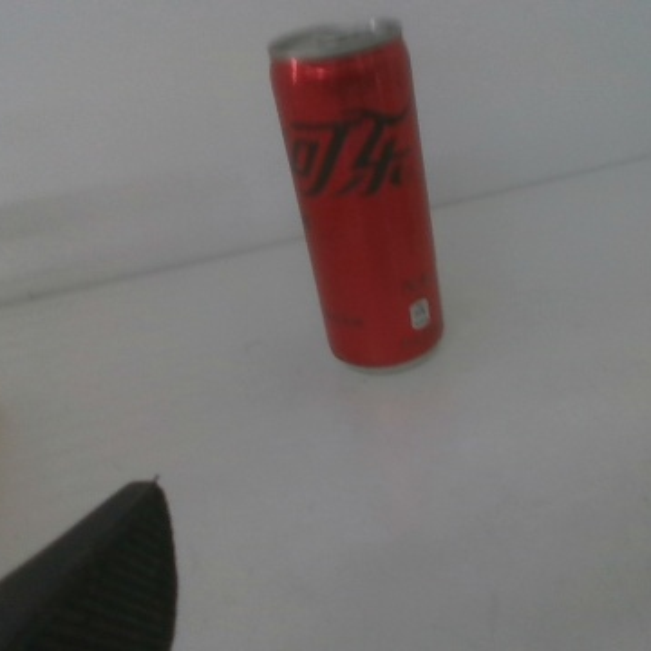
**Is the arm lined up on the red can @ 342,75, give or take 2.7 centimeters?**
no

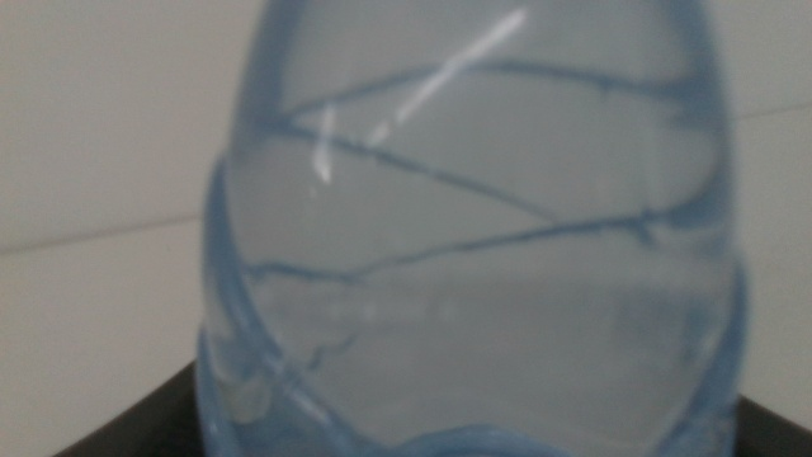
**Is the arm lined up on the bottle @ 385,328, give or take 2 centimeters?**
no

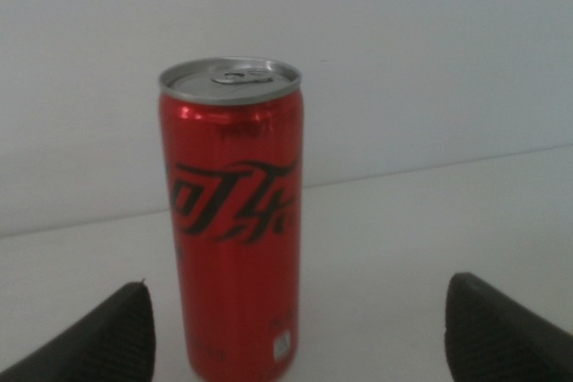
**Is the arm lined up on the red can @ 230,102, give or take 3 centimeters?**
no

